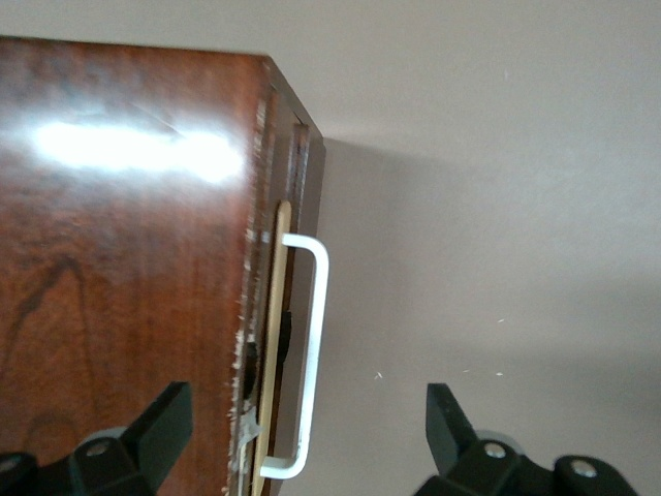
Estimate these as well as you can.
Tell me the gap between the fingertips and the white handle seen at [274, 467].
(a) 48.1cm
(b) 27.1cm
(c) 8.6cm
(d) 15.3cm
(d)
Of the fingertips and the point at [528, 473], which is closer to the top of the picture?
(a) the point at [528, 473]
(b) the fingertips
(b)
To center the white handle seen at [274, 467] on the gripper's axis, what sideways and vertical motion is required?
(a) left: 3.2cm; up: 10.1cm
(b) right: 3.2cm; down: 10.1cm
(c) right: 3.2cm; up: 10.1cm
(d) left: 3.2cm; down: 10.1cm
(d)
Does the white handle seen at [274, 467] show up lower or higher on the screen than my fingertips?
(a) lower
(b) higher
(a)
